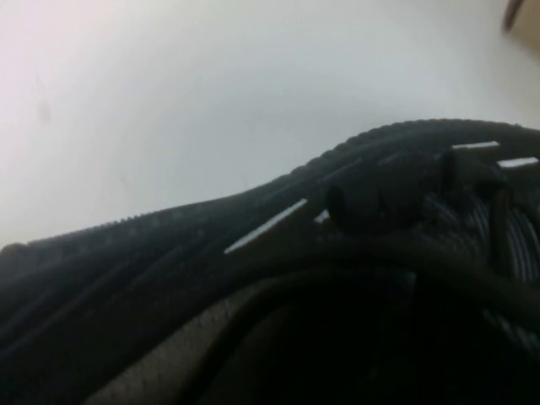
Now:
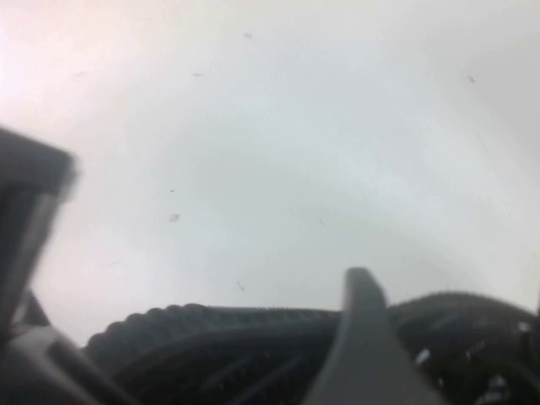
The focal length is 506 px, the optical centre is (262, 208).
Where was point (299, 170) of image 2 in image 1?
[174, 57]
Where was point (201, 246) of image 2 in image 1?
[82, 158]
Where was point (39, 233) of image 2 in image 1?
moved
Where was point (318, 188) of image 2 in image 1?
[196, 73]
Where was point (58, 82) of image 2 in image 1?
out of view
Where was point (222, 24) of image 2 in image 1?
out of view
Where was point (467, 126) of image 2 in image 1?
out of view
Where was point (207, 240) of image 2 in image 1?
[88, 150]
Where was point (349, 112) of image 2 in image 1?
out of view
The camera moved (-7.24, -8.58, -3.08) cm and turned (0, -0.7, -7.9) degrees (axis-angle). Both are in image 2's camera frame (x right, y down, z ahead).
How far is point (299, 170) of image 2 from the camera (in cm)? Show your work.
Match in image 1: (174, 57)
Lens distortion: small
With the camera's turn undone = (174, 57) rotated by (0, 0.7, 7.9) degrees = (202, 47)
Shift in y = 47 - 170 = -123 px
Pixels from centre = 47 - 208 = -161 px
Depth = (focal length × move down - pixels from centre × move ahead) / shift = (506 × (-8.58) - (-161) × (-3.08)) / (-123) = (-4341.48 - 495.88) / (-123) = -4837.36 / (-123) = 39.3 cm
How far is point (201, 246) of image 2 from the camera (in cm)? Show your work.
Match in image 1: (82, 158)
Lens distortion: small
With the camera's turn undone = (82, 158) rotated by (0, 0.7, 7.9) degrees = (97, 134)
Shift in y = 134 - 246 = -112 px
Pixels from centre = 134 - 208 = -74 px
Depth = (focal length × move down - pixels from centre × move ahead) / shift = (506 × (-8.58) - (-74) × (-3.08)) / (-112) = (-4341.48 - 227.92) / (-112) = -4569.4 / (-112) = 40.8 cm
